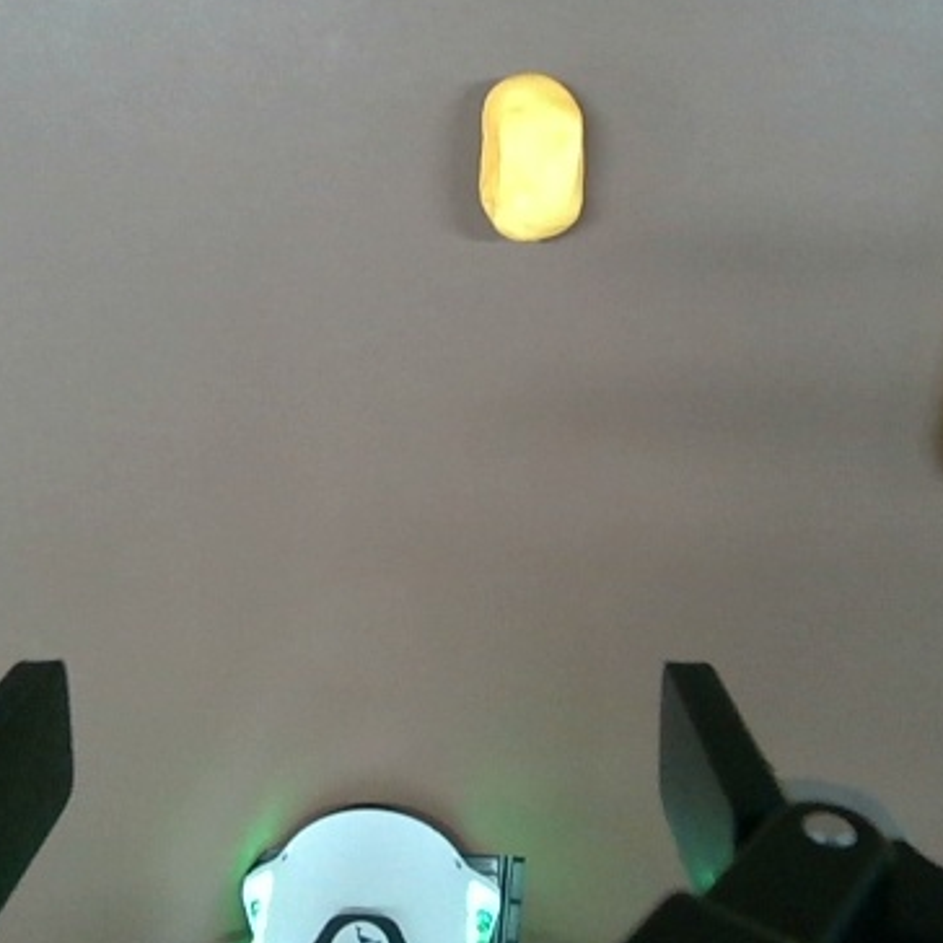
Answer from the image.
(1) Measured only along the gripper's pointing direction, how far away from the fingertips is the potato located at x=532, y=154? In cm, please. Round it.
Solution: 40 cm in the pointing direction.
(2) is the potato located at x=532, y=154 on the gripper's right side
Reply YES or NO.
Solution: YES
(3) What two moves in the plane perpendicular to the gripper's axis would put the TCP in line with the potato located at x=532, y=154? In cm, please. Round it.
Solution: You'd move 7 cm right and 14 cm up.
